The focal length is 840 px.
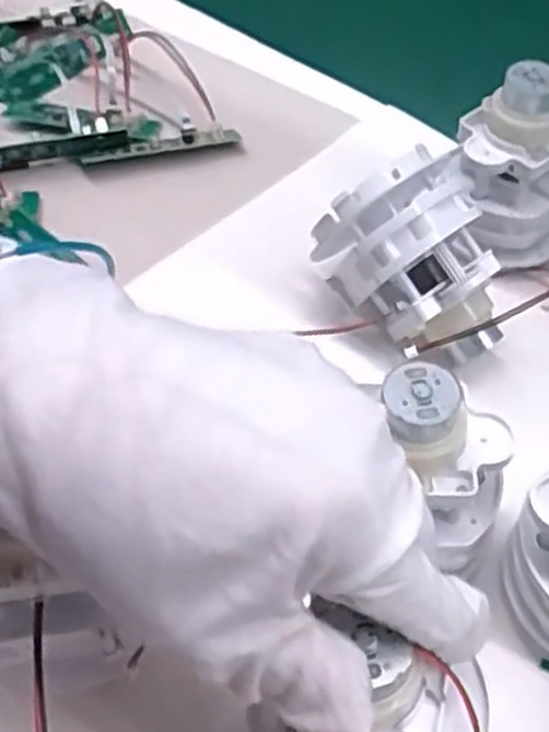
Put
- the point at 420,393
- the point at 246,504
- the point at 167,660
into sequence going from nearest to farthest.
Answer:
the point at 246,504
the point at 420,393
the point at 167,660

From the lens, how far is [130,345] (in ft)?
0.601

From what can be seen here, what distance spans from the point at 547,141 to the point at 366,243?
9.7cm

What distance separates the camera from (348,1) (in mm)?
1378

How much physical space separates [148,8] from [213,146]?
168 mm

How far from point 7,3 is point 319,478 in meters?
0.492

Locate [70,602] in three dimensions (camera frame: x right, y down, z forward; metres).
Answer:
(-0.061, 0.072, 0.256)

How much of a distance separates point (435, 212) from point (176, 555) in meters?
0.203

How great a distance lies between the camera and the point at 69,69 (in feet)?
1.692

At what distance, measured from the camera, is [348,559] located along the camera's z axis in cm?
17.4

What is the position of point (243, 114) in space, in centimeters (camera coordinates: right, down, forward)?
(-1.6, -13.8, 47.6)

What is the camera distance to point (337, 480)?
0.562 ft

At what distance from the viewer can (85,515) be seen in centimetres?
17.5

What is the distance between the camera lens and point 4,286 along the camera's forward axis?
186 mm

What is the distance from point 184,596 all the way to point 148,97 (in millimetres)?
378

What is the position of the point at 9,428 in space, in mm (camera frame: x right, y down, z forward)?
(-53, 13, 173)

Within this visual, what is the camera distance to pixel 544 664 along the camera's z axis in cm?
27.5

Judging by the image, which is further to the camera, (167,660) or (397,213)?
(397,213)

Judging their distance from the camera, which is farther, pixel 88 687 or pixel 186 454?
pixel 88 687

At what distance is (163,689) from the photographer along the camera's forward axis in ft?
0.898

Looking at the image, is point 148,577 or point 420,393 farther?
point 420,393

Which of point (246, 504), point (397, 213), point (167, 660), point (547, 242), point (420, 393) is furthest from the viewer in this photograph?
point (547, 242)

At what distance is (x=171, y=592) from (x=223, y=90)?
1.198 ft
